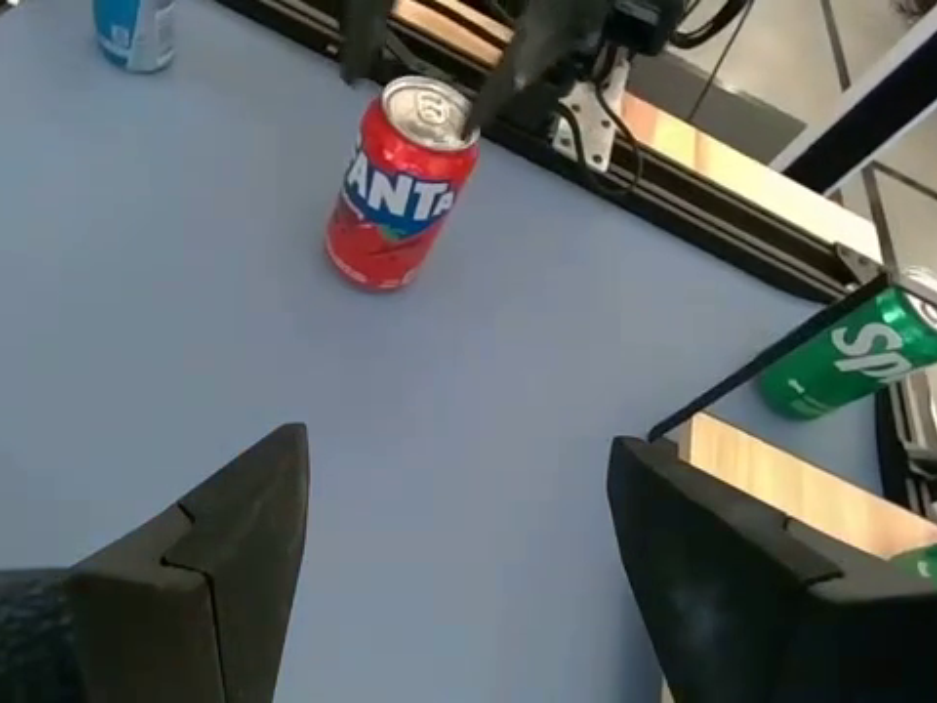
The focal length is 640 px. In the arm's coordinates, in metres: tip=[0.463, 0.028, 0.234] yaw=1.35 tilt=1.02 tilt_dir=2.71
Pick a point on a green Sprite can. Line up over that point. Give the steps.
Green Sprite can: pixel (898, 334)
Where the gripper would land: (271, 678)
Error right in the picture ≈ 0.341 m
Error up in the picture ≈ 0.192 m
Picture right, in the arm's axes = (cos(yaw), sin(yaw)) = (cos(1.35), sin(1.35)) = (0.219, 0.976)
Picture up, in the arm's axes = (-sin(yaw), cos(yaw)) = (-0.976, 0.219)
Move = error right × picture right + error up × picture up = 0.341 × (0.219, 0.976) + 0.192 × (-0.976, 0.219) = (-0.113, 0.375) m
Goal = tip + move = (0.463, 0.028) + (-0.113, 0.375) = (0.350, 0.403) m
Length of the move = √((-0.113)² + 0.375²) = 0.392 m
Already lined up (within 0.02 m)? 0.392 ≥ 0.02, so no
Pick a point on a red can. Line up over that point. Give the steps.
Red can: pixel (412, 163)
Where the gripper would land: (271, 678)
Error right in the picture ≈ 0.023 m
Error up in the picture ≈ 0.219 m
Picture right, in the arm's axes = (cos(yaw), sin(yaw)) = (cos(1.35), sin(1.35)) = (0.219, 0.976)
Picture up, in the arm's axes = (-sin(yaw), cos(yaw)) = (-0.976, 0.219)
Move = error right × picture right + error up × picture up = 0.023 × (0.219, 0.976) + 0.219 × (-0.976, 0.219) = (-0.209, 0.070) m
Goal = tip + move = (0.463, 0.028) + (-0.209, 0.070) = (0.254, 0.098) m
Length of the move = √((-0.209)² + 0.070²) = 0.220 m
Already lined up (within 0.02 m)? 0.220 ≥ 0.02, so no
